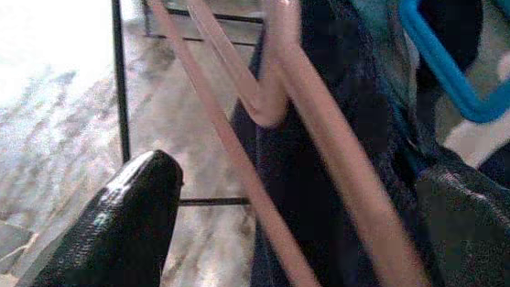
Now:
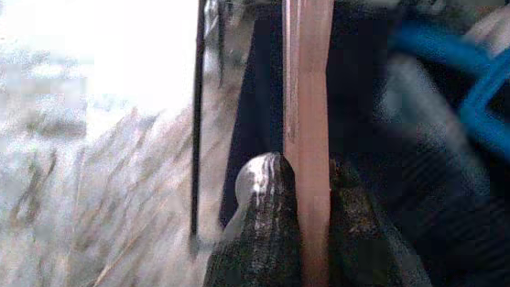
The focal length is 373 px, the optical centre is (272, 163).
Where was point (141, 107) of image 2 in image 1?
[56, 63]
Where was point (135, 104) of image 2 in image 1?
[48, 60]
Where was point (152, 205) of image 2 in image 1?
[81, 166]
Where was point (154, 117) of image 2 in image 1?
[74, 72]
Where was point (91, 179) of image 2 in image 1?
[5, 142]
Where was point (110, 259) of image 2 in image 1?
[38, 226]
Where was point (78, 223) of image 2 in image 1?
out of view
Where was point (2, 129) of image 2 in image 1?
out of view
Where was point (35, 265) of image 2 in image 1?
out of view
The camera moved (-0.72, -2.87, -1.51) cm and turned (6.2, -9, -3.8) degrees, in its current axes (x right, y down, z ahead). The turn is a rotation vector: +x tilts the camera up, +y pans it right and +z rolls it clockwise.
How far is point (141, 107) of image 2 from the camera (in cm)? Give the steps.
Same point in image 1: (56, 63)
Lens distortion: small
Without the rotation = (56, 63) rotated by (-6.2, 9, 3.8) degrees = (137, 100)
Shift in y = 100 - 107 = -7 px, too small to triangulate
Depth by eye: about 115.8 cm
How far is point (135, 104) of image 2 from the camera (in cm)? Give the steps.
Same point in image 1: (48, 60)
Lens distortion: small
Without the rotation = (48, 60) rotated by (-6.2, 9, 3.8) degrees = (131, 97)
Shift in y = 97 - 104 = -7 px, too small to triangulate
Depth by eye: about 116.4 cm
